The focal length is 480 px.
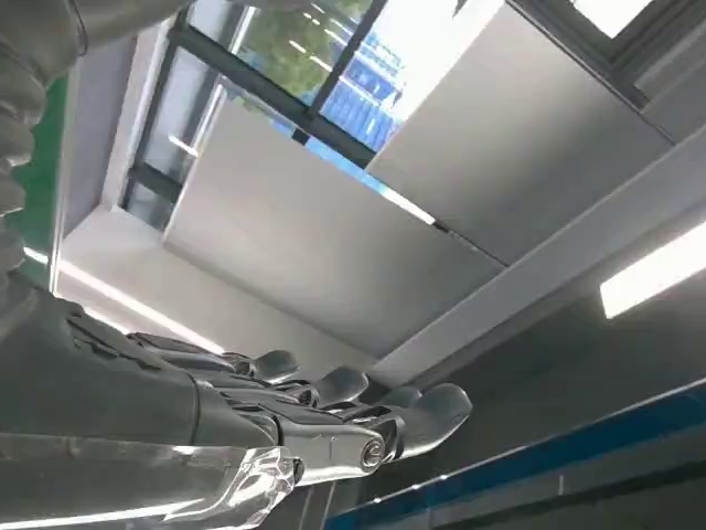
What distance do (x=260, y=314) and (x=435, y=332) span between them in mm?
1496

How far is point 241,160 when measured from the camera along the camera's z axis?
329.8 centimetres

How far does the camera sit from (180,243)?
12.814 ft

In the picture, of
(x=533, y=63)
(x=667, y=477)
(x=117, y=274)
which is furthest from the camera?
(x=117, y=274)

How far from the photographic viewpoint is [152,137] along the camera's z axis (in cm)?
361.9

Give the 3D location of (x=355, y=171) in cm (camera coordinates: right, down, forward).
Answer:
(1.7, -63.3, 325.3)

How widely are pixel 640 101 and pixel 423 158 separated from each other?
1231mm

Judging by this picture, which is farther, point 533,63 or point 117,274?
point 117,274

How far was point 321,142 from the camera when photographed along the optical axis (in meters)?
3.242

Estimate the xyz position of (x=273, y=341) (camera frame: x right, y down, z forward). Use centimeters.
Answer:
(-68.9, 66.0, 409.9)

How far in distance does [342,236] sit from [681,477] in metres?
2.452

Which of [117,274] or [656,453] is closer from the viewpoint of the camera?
[656,453]

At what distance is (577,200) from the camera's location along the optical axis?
3.060 metres

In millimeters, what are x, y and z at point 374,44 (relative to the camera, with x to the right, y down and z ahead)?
(126, -1307, 2836)

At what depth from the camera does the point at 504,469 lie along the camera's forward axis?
202.1 cm

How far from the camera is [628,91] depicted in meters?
2.592

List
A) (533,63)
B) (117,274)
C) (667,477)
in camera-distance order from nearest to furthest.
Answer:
(667,477), (533,63), (117,274)

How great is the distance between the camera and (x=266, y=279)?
158.31 inches

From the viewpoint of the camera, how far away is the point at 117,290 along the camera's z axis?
358.3 cm

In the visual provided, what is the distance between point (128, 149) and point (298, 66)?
1.392 m

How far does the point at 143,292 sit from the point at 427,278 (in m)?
2.207

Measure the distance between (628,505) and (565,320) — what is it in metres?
1.318
